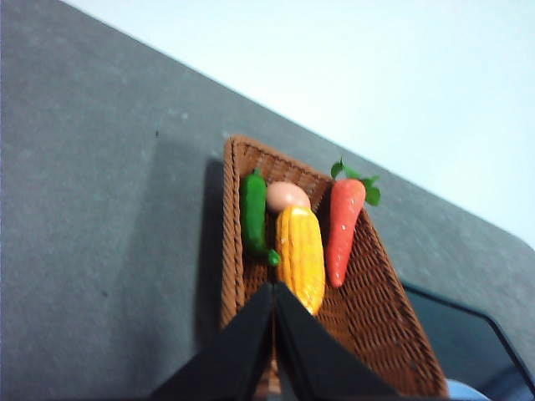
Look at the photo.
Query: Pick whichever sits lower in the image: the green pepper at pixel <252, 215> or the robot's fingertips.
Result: The robot's fingertips
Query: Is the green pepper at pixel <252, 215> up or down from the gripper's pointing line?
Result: Down
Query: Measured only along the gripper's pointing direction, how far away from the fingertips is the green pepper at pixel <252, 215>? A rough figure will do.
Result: Roughly 25 centimeters
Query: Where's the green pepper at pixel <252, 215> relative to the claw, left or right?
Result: Left
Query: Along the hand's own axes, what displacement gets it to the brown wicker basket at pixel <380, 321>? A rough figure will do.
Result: Right 10 centimeters, down 16 centimeters, forward 20 centimeters
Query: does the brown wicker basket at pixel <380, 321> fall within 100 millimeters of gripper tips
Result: No
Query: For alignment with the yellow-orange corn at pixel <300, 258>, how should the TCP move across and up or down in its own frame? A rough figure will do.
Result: Right 2 centimeters, down 10 centimeters
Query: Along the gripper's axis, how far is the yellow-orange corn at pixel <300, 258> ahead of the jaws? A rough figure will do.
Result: Roughly 20 centimeters
